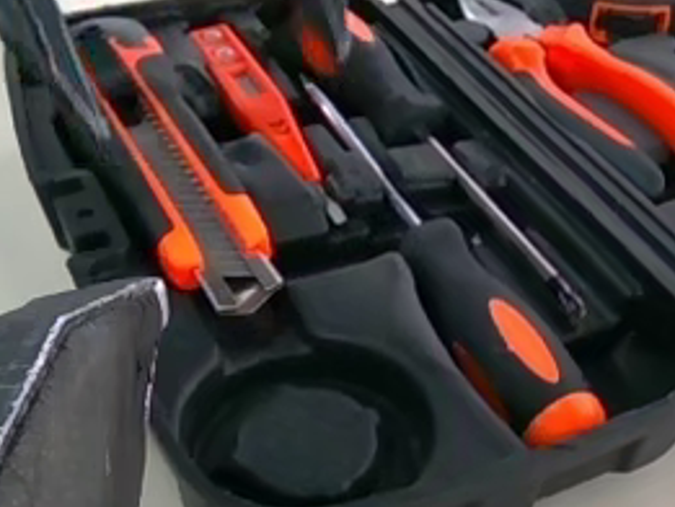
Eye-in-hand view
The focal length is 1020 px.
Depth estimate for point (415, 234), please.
~11.4 inches
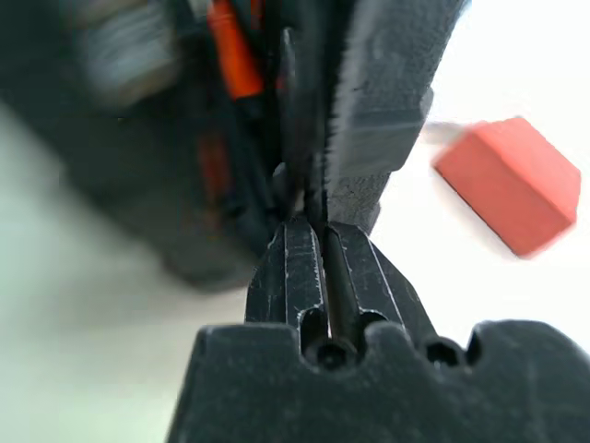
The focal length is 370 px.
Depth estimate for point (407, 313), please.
~2.7 inches
